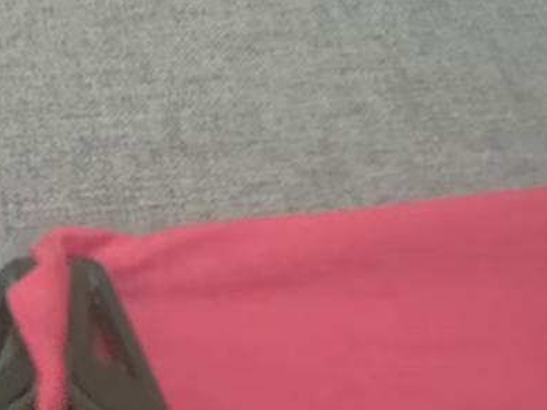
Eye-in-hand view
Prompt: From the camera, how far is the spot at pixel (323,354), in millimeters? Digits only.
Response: 103

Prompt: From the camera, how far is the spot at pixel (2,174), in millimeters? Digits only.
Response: 100

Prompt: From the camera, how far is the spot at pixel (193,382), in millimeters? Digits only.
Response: 95

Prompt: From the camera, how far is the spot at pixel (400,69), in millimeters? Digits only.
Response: 132

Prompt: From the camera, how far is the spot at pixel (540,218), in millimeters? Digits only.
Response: 124

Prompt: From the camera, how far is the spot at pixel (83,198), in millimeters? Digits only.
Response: 103

